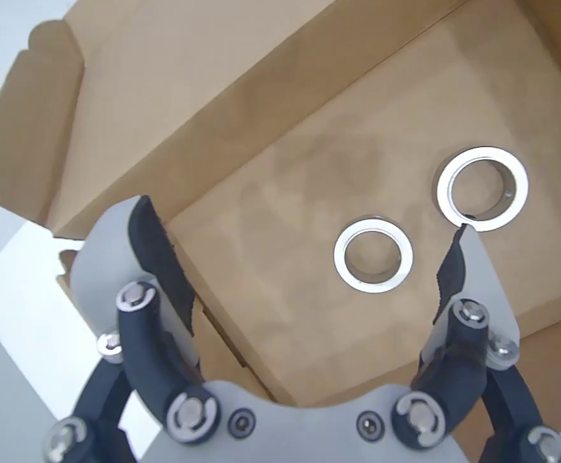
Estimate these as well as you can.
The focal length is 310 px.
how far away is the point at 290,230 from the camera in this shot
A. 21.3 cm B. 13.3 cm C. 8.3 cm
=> A
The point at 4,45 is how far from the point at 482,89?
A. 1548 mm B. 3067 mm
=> A
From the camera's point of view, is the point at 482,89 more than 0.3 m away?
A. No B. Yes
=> A
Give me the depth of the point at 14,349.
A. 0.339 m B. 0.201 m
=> A
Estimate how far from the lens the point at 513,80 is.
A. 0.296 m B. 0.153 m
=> B
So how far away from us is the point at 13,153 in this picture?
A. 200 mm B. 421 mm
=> A
